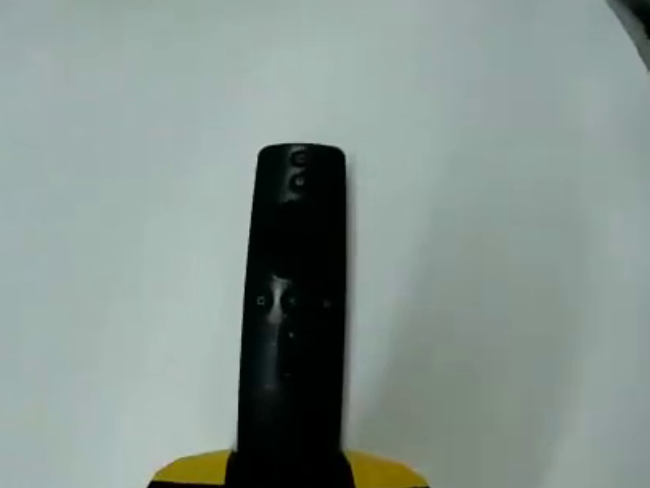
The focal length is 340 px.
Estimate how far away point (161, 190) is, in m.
0.15
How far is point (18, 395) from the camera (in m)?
0.14
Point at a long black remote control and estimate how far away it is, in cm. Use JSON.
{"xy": [285, 466], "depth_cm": 10.2}
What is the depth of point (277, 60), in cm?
16.6
